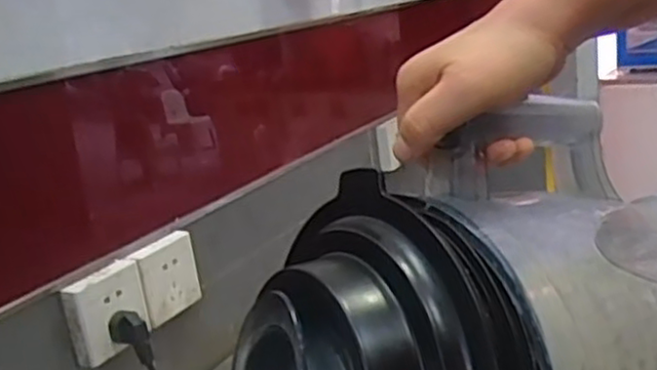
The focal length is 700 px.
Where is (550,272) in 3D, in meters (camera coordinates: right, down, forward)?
(0.098, 0.039, 0.306)

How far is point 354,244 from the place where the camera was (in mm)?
322

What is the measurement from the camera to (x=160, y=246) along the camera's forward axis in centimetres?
85.2

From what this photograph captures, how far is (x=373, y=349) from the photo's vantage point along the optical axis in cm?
30.7

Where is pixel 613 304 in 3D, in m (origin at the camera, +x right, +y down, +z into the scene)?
(0.133, 0.055, 0.325)

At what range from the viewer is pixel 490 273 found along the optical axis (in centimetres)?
29.3

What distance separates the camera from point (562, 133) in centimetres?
42.0

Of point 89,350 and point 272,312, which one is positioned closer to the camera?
point 272,312

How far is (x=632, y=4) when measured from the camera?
35.5 centimetres

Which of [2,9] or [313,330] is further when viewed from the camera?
[2,9]

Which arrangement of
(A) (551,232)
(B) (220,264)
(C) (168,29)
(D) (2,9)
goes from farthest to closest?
(C) (168,29), (D) (2,9), (B) (220,264), (A) (551,232)

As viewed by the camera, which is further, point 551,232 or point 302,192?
point 302,192

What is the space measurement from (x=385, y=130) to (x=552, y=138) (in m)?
1.005

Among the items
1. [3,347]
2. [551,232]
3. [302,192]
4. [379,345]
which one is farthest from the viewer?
[302,192]

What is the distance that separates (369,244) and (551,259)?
82 mm

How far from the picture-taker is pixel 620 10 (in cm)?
35.7

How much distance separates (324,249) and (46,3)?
4.130 feet

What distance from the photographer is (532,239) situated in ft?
1.059

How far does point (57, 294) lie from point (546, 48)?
587 millimetres

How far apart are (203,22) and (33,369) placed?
111.9cm

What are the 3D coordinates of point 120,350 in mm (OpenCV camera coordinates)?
(-231, 184, 792)

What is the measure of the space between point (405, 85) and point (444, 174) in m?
0.053

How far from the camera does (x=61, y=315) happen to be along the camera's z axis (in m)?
0.750
